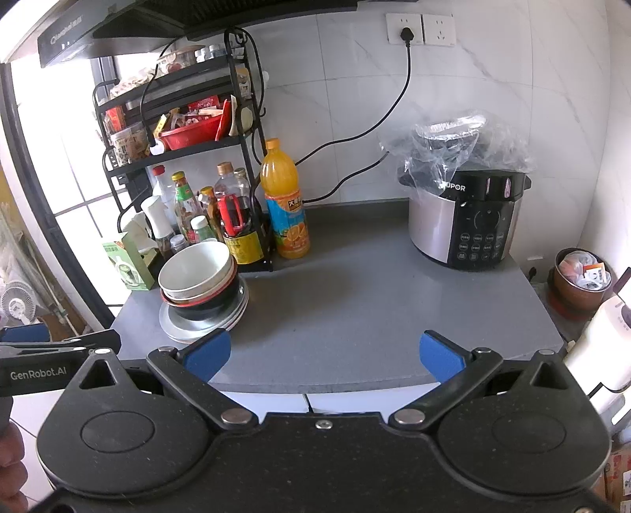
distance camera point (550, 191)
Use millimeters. 784 millimeters
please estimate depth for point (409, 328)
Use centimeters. 53.0 centimeters
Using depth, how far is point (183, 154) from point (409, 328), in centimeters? 60.7 centimeters
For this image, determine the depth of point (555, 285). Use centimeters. 77.6 centimeters
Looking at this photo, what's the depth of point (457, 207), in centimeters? 52.2 centimeters
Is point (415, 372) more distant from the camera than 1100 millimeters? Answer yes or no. no
